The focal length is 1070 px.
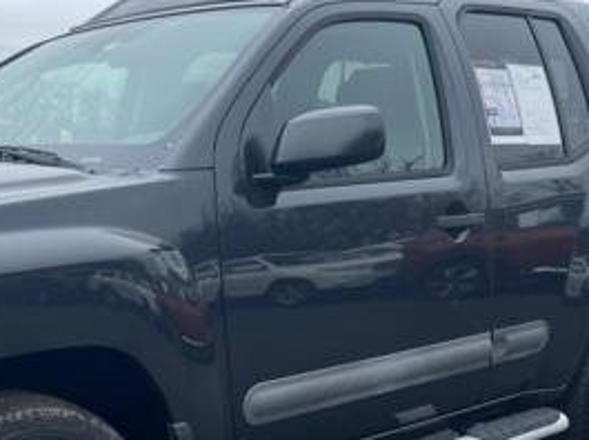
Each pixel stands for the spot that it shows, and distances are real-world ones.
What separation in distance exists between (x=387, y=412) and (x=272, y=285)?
706 millimetres

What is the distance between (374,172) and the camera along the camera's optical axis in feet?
11.1

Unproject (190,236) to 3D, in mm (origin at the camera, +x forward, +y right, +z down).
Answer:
(2783, -271, 43)

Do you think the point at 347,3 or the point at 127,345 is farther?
the point at 347,3

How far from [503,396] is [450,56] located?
47.8 inches

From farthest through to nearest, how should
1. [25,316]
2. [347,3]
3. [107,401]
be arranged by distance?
[347,3] → [107,401] → [25,316]

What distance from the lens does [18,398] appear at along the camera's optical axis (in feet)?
7.96

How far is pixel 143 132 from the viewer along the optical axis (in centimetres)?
306

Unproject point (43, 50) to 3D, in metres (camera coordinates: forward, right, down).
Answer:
(4.01, -0.95, -0.65)

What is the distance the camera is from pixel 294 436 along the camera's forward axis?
309 cm

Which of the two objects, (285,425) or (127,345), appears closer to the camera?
(127,345)

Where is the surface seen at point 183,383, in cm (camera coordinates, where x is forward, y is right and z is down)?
(272, -28, 42)

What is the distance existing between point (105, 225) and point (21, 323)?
367mm

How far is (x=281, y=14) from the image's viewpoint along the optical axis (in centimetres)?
331

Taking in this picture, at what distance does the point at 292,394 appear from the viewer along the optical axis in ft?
9.98

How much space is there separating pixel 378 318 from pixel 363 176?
17.0 inches

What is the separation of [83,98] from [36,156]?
0.40 metres

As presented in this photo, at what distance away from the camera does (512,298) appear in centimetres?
385

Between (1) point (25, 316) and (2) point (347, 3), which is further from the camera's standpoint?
(2) point (347, 3)

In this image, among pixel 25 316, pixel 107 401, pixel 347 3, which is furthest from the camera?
pixel 347 3

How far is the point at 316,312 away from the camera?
121 inches

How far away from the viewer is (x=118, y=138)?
10.1 feet

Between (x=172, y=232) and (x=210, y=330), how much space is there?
28 cm
